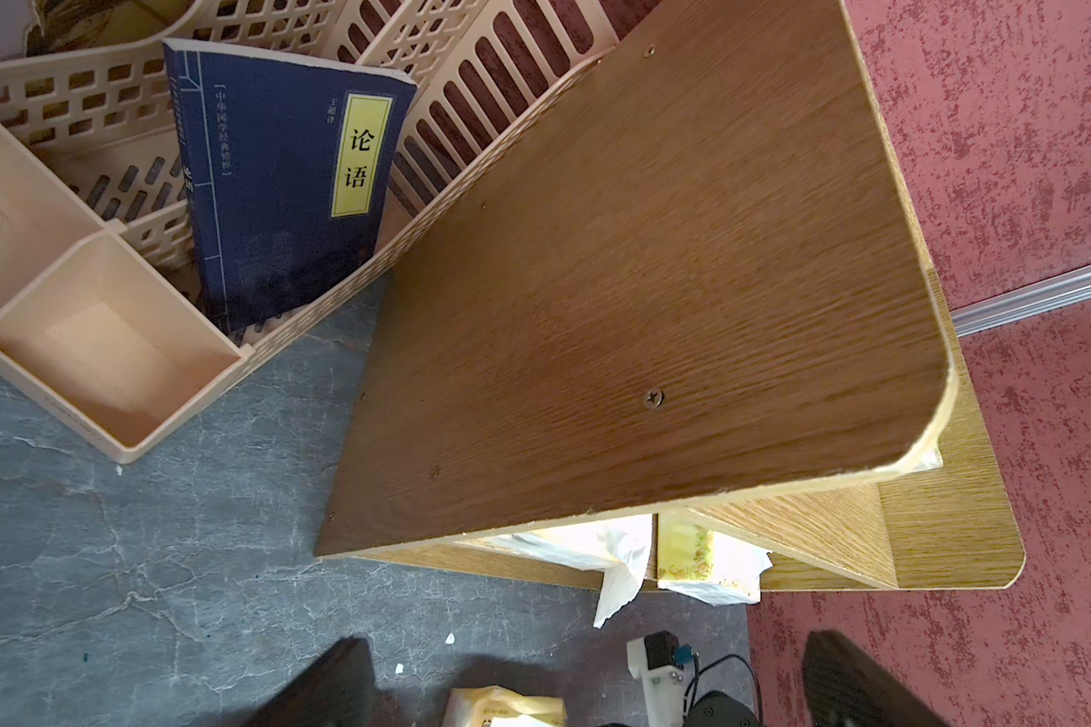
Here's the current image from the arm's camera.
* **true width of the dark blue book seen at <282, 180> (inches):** 5.1
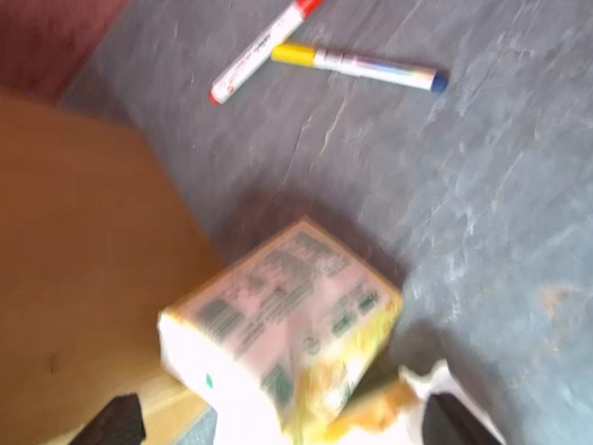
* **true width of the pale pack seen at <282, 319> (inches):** 3.9
